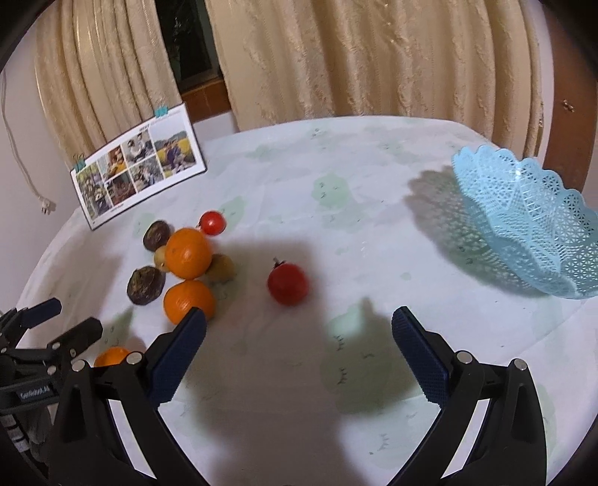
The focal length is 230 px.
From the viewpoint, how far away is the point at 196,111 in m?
0.626

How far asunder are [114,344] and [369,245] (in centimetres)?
25.0

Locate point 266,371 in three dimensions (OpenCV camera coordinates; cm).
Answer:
(-1.8, 7.8, 12.6)

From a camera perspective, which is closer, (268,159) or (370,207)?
(370,207)

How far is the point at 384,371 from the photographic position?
11.2 centimetres

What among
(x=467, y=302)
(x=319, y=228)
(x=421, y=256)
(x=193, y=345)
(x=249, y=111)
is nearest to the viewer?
(x=193, y=345)

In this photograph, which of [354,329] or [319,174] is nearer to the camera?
[354,329]

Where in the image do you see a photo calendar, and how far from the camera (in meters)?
[138,165], 0.336 meters

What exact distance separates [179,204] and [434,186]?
34.5cm

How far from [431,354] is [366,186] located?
0.215 meters

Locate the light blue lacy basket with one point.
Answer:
(523, 221)

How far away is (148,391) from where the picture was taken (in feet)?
0.170

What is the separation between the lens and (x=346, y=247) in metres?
0.188

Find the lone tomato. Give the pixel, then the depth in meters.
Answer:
(288, 283), 0.148 meters

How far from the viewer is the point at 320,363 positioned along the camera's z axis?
12.4 centimetres

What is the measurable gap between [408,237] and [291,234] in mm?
106

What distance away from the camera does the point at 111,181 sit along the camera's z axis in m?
0.324

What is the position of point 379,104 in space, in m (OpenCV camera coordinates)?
(0.260, -0.440, 0.589)

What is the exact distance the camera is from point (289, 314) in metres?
0.153

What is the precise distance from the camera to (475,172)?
0.182 m
